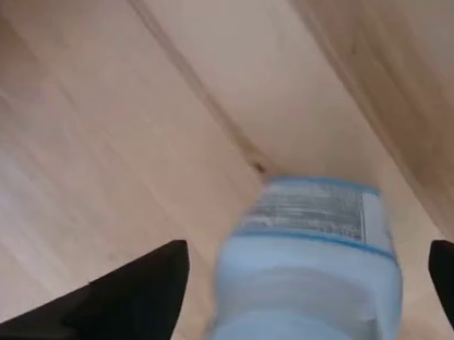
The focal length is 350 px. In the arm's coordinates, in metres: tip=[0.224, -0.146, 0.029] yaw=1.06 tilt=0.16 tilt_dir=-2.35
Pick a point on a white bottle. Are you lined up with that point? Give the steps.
White bottle: pixel (306, 326)
Spot straight below the gripper: (308, 260)
Offset right in the picture ~ 0.003 m
Offset up in the picture ~ 0.004 m
Picture right, in the arm's axes = (cos(yaw), sin(yaw)) = (cos(1.06), sin(1.06)) = (0.489, 0.872)
Picture up, in the arm's axes = (-sin(yaw), cos(yaw)) = (-0.872, 0.489)
Move = offset right * picture right + offset up * picture up = 0.003 * (0.489, 0.872) + 0.004 * (-0.872, 0.489) = (-0.002, 0.005) m
Goal = tip + move = (0.224, -0.146) + (-0.002, 0.005) = (0.222, -0.141) m
Length of the move = sqrt((-0.002)**2 + 0.005**2) = 0.005 m
Lined up (within 0.02 m)? 0.005 < 0.02, so yes
